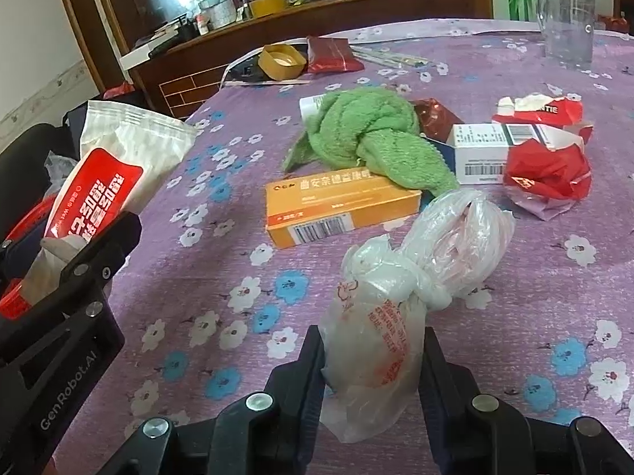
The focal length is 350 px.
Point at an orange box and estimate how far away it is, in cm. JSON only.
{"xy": [340, 211], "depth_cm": 22.4}
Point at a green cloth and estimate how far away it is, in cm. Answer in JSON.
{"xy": [374, 137], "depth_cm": 22.0}
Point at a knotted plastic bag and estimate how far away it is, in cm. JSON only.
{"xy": [403, 285], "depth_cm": 10.5}
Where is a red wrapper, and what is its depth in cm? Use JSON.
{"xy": [545, 177], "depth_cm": 19.2}
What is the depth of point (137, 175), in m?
0.149
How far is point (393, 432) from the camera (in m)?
0.144
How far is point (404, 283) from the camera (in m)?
0.105
